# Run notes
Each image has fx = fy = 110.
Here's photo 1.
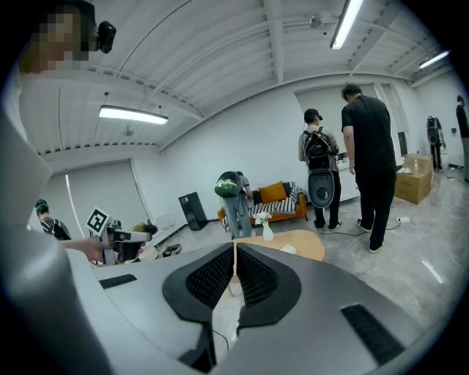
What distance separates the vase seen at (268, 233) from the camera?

That's 1.00 m.

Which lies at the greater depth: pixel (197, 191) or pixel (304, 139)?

Farther: pixel (197, 191)

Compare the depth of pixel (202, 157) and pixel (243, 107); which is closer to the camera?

Pixel (243, 107) is nearer.

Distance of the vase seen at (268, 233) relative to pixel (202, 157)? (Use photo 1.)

It comes to 2.42 m.

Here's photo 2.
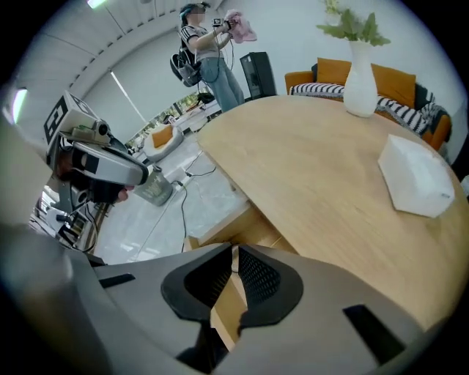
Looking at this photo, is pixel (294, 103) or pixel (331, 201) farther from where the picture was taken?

Pixel (294, 103) is further.

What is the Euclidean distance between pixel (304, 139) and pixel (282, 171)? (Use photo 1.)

That's roughly 1.08 m.

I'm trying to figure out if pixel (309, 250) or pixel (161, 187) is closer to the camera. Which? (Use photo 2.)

Pixel (309, 250), I think.

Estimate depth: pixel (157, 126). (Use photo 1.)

Its depth is about 2.11 m.

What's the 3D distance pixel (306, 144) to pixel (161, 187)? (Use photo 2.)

I'd say 1.16 m.

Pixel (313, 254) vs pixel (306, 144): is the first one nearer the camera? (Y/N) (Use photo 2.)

Y.

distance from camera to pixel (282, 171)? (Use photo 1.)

Roughly 2.23 m from the viewpoint.

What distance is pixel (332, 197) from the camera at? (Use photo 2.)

Approximately 0.11 m.

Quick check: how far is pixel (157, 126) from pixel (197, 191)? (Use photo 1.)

Roughly 1.97 m.

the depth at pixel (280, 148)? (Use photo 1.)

Depth: 2.15 m.

